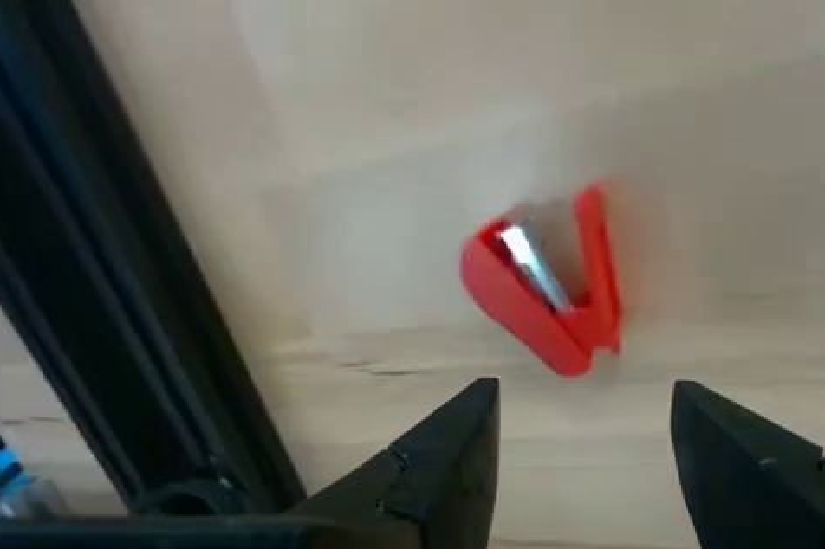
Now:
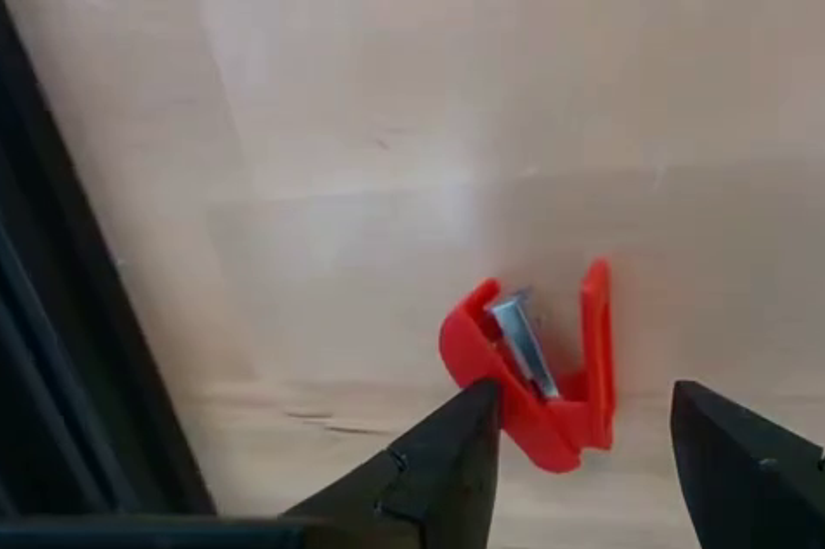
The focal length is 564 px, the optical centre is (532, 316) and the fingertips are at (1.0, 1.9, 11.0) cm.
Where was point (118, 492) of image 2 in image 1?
[213, 448]
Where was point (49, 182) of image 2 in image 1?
[136, 183]
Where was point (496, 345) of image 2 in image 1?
[509, 267]
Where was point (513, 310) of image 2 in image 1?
[518, 232]
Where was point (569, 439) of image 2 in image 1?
[580, 342]
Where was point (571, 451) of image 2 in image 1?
[583, 353]
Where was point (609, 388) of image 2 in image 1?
[613, 295]
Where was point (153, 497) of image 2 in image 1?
[239, 451]
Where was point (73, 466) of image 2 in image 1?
[175, 429]
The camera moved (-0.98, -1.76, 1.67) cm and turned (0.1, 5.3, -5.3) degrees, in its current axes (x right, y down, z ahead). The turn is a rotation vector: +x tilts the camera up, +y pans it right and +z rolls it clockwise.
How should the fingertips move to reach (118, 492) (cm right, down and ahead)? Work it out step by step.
In image 1: (213, 448)
Lens distortion: small
With the camera's turn undone = (213, 448) rotated by (-0.1, -5.3, 5.3) degrees = (128, 423)
Disparity in y = 423 − 492 = -69 px
Pixels from centre = 423 − 316 = 107 px
Depth = (focal length × move down − pixels from centre × move ahead) / disparity = (564 × (-1.76) − 107 × 1.67) / (-69) = (-992.64 − 178.69) / (-69) = -1171.33 / (-69) = 17.0 cm
Right of the camera ≈ -12.7 cm
Down from the camera ≈ 5.4 cm
From the fingertips = (right, down, depth) − fingertips = (-12.7, 5.4, 17.0) − (1.0, 1.9, 11.0) = (-13.7, 3.5, 6.0) cm
Between the fingers? no
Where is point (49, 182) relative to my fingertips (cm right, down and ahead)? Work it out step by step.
In image 1: (136, 183)
Lens distortion: small
With the camera's turn undone = (136, 183) rotated by (-0.1, -5.3, 5.3) degrees = (68, 133)
Disparity in y = 133 − 182 = -49 px
Pixels from centre = 133 − 316 = -183 px
Depth = (focal length × move down − pixels from centre × move ahead) / disparity = (564 × (-1.76) − (-183) × 1.67) / (-49) = (-992.64 − (-305.61)) / (-49) = -687.03 / (-49) = 14.0 cm
Right of the camera ≈ -12.2 cm
Down from the camera ≈ -3.4 cm
From the fingertips = (right, down, depth) − fingertips = (-12.2, -3.4, 14.0) − (1.0, 1.9, 11.0) = (-13.2, -5.3, 3.0) cm
Between the fingers? no
